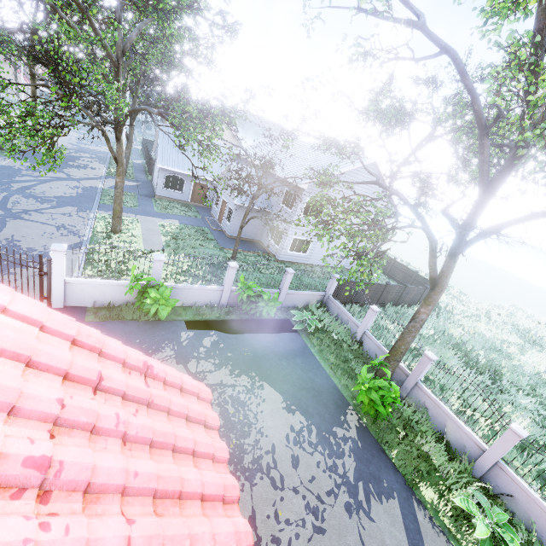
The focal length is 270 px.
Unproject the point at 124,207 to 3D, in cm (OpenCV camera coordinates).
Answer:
(-1189, -524, 2192)

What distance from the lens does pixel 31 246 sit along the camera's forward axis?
13445 millimetres

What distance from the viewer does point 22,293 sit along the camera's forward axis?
9.84m

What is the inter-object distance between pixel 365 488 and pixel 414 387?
16.9 feet

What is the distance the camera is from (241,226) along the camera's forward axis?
17953mm

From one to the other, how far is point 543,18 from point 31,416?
36.1 ft

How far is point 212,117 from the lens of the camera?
958cm

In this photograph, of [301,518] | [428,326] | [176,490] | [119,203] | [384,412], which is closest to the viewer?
[176,490]

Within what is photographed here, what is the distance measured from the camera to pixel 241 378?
1030 cm

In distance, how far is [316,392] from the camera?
35.8 ft

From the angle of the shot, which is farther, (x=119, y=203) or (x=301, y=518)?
(x=119, y=203)

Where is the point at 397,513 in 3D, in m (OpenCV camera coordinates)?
(3.53, 6.83, 7.77)

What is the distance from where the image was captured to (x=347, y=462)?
28.3 feet

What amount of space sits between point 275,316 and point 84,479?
496 inches

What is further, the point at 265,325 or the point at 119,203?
the point at 119,203

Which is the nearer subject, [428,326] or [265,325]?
[265,325]

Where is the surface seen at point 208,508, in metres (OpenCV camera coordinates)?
(-0.81, 2.94, 3.42)

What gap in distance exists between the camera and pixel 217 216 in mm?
25531

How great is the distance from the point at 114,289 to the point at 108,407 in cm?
928

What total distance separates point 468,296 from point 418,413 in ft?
85.9

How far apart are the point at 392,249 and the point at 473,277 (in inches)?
588

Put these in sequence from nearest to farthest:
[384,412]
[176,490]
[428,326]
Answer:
[176,490], [384,412], [428,326]

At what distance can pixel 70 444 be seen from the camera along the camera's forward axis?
2570mm
